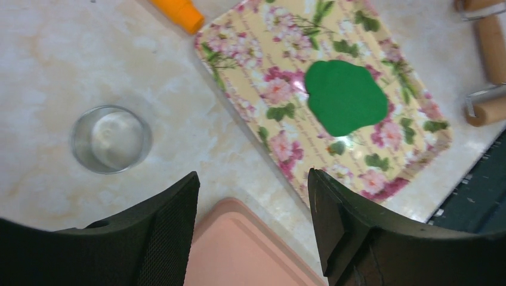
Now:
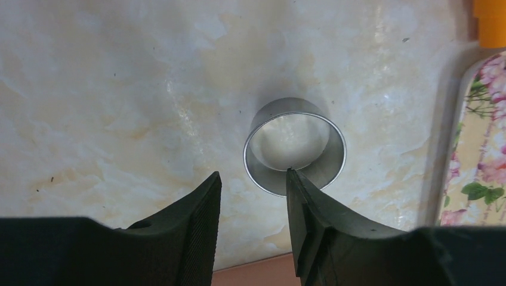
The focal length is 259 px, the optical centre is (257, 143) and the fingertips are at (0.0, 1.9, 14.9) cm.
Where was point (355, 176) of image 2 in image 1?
[188, 145]
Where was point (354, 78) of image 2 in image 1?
[141, 85]
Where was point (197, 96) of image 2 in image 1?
[45, 143]
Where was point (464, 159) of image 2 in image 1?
[248, 96]
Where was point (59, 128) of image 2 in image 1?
out of view
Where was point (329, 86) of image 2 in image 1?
[128, 96]
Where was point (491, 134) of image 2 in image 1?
[249, 75]
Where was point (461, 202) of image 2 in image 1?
[275, 126]
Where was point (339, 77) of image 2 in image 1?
[131, 89]
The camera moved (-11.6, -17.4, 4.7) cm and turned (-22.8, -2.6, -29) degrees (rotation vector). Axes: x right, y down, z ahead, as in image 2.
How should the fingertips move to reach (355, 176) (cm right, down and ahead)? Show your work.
In image 1: (188, 145)
Lens distortion: small
Corrected for the turn = (188, 145) rotated by (22.8, 2.6, 29) degrees = (229, 6)
Disparity in y = 6 - 176 = -170 px
Pixels from centre = 6 - 143 = -137 px
Depth = (focal length * move down - pixels from centre * move ahead) / disparity = (259 * (-17.4) - (-137) * 4.7) / (-170) = (-4506.6 - (-643.9)) / (-170) = -3862.7 / (-170) = 22.7 cm
Right of the camera = (x - centre x) * depth / focal length = (355 - 257) * 22.7 / 259 = 8.6 cm
Down from the camera = (y - centre y) * depth / focal length = (176 - 143) * 22.7 / 259 = 2.9 cm
From the fingertips = (right, down, depth) - fingertips = (8.6, 2.9, 22.7) - (0.0, 1.9, 14.9) = (8.6, 1.0, 7.8) cm
Between the fingers? no
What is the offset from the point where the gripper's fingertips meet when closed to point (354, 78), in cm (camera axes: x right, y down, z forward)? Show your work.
In image 1: (141, 85)
Lens distortion: small
Corrected for the turn = (141, 85) rotated by (22.8, 2.6, 29) degrees = (210, -97)
Disparity in y = -97 - 78 = -175 px
Pixels from centre = -97 - 143 = -240 px
Depth = (focal length * move down - pixels from centre * move ahead) / disparity = (259 * (-17.4) - (-240) * 4.7) / (-175) = (-4506.6 - (-1128)) / (-175) = -3378.6 / (-175) = 19.3 cm
Right of the camera = (x - centre x) * depth / focal length = (354 - 257) * 19.3 / 259 = 7.2 cm
Down from the camera = (y - centre y) * depth / focal length = (78 - 143) * 19.3 / 259 = -4.8 cm
From the fingertips = (right, down, depth) - fingertips = (7.2, -4.8, 19.3) - (0.0, 1.9, 14.9) = (7.2, -6.7, 4.4) cm
Between the fingers? no
